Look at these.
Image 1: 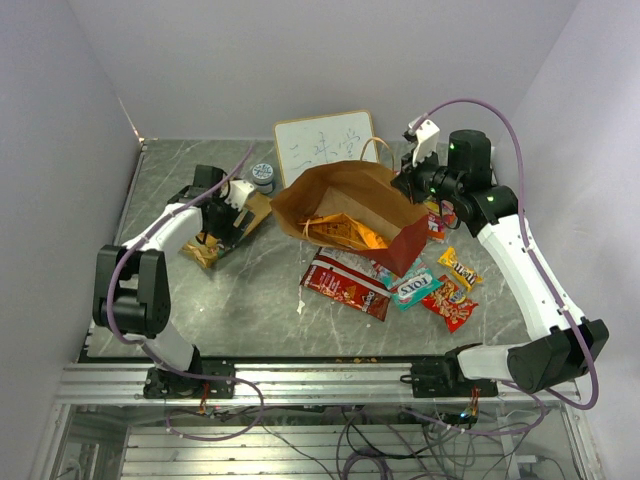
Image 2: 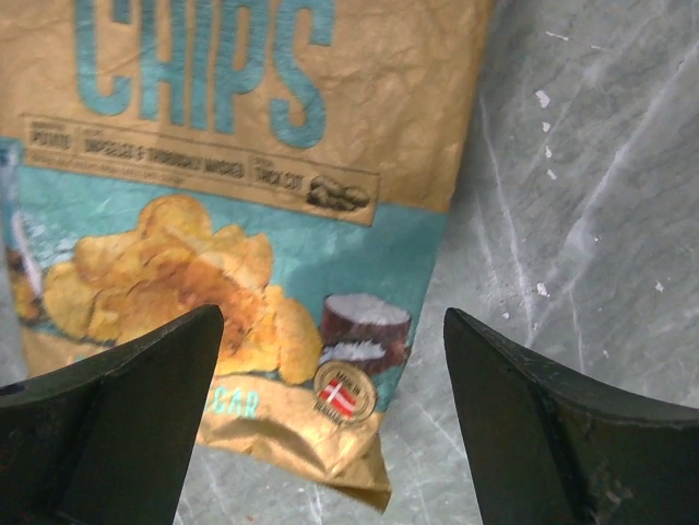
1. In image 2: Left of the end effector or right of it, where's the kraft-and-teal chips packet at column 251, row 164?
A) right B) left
B) left
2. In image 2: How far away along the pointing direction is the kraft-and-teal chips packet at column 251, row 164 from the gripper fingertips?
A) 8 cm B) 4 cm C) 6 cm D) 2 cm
C) 6 cm
